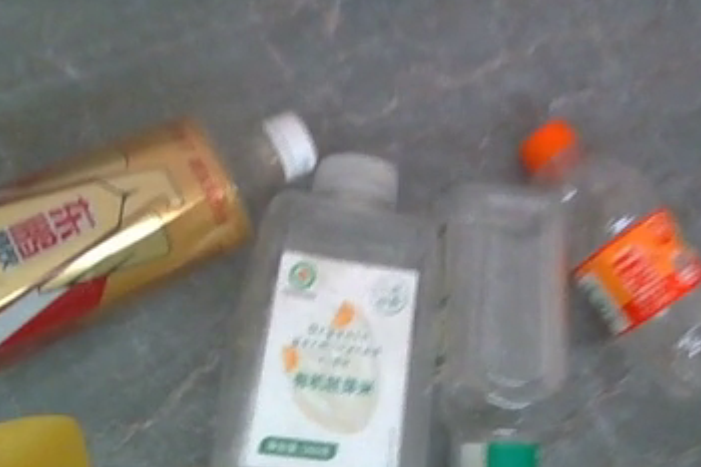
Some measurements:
**If the white label at (327,351) were pushed straight away from the red-and-gold bottle at (41,251), which way would it move from the camera's view, left or right?**
Right.

**Would it be false to say the white label at (327,351) is to the left of the red-and-gold bottle at (41,251) from the camera's view?**
Yes.

